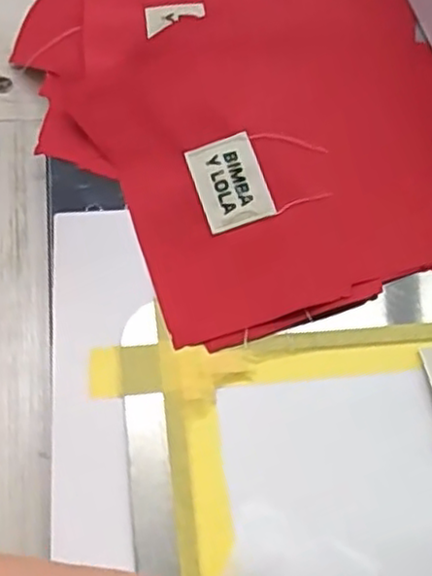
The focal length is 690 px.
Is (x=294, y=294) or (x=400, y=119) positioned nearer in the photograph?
(x=294, y=294)

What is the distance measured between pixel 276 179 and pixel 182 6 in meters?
0.131

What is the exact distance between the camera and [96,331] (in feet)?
1.075

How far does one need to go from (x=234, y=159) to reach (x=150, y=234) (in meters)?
0.059

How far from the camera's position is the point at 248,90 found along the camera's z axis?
0.378 m

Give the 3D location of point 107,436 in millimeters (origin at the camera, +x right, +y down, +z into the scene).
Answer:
(-49, 66, 308)

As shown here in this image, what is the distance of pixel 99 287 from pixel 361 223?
13.8 cm

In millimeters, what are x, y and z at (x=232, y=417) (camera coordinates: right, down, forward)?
(8, 59, 318)

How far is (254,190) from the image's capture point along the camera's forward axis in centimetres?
35.7

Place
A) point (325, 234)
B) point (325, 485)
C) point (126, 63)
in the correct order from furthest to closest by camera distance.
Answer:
point (126, 63) → point (325, 234) → point (325, 485)

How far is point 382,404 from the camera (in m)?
0.327

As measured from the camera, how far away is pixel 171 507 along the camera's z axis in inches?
11.69

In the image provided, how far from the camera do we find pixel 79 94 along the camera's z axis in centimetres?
38.2

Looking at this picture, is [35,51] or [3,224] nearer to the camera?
[3,224]

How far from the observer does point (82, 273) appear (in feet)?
1.132

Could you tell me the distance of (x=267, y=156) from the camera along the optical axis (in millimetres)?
366

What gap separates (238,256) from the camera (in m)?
0.345

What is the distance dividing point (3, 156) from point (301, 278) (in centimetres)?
18.3

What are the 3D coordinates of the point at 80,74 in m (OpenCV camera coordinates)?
(-0.077, -0.120, 0.387)

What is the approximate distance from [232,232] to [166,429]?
4.10 inches

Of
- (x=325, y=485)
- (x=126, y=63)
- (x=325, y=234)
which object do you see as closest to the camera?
(x=325, y=485)

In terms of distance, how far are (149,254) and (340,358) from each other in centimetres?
10.8

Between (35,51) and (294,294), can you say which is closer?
(294,294)
